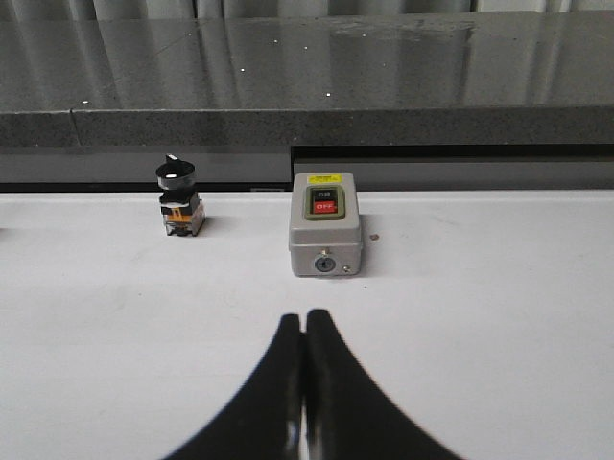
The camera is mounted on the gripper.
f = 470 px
the black-knobbed switch at column 179, row 198 depth ... 42.6 centimeters
the spot at column 479, row 126 observed depth ... 45.8 centimeters
camera range gap the spot at column 335, row 276 over the spot at column 282, row 326 ... 28.9 centimeters
distance from camera to the spot at column 129, row 132 ... 48.4 centimeters
